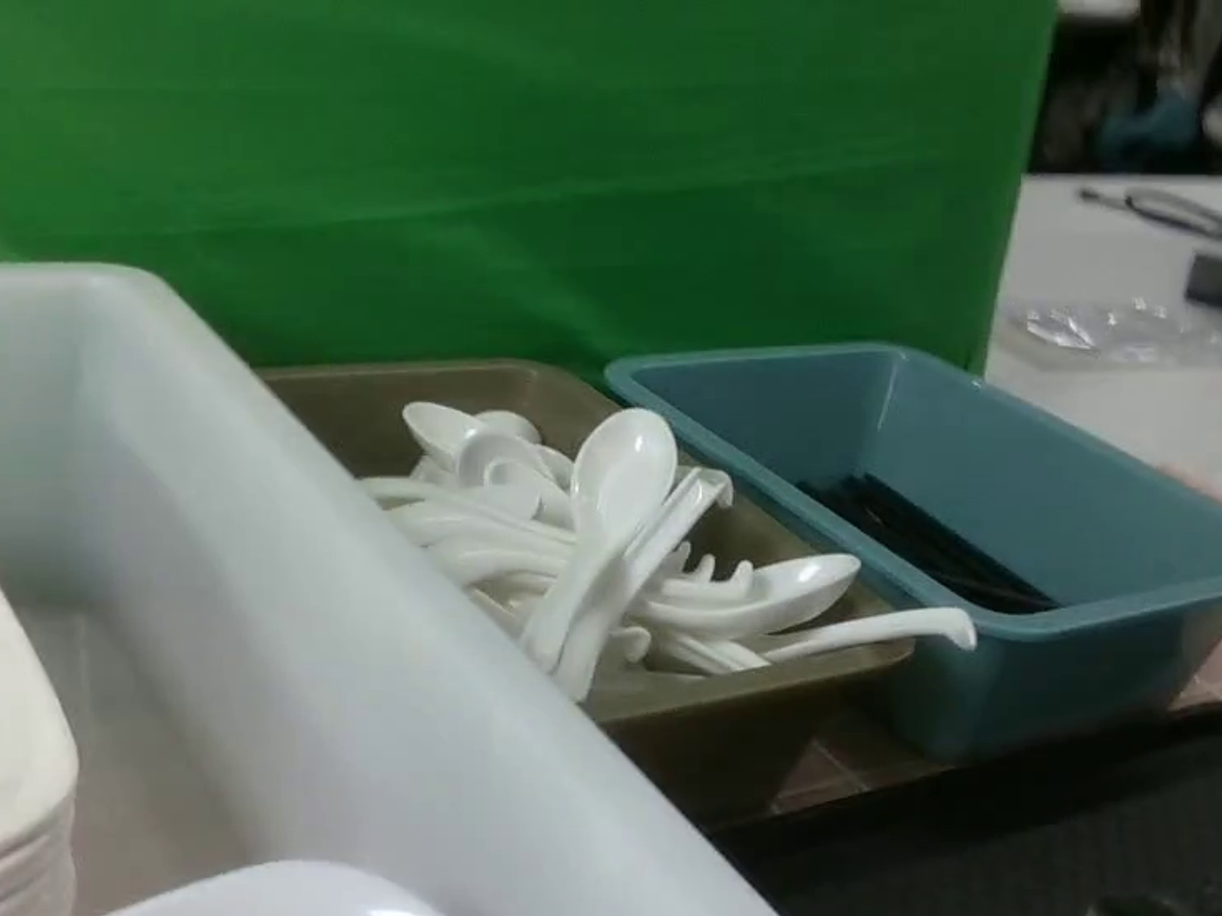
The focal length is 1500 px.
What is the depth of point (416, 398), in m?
0.709
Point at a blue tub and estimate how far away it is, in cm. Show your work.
Pixel: (1149, 559)
Opposite edges: (612, 388), (1182, 685)
Size in pixels = √((1182 − 612)² + (685 − 388)²) = 643 px
Physical size ≈ 31.3 cm
Depth = focal length × physical size / size in pixels = 1500 × 31.3 / 643 = 73.0 cm
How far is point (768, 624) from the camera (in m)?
0.558
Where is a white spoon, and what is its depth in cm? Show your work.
Pixel: (943, 620)
Opposite edges: (753, 642), (972, 627)
Size in pixels = √((972 − 753)² + (642 − 627)²) = 220 px
Physical size ≈ 8.0 cm
Depth = focal length × physical size / size in pixels = 1500 × 8.0 / 220 = 54.5 cm
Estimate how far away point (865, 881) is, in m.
0.571
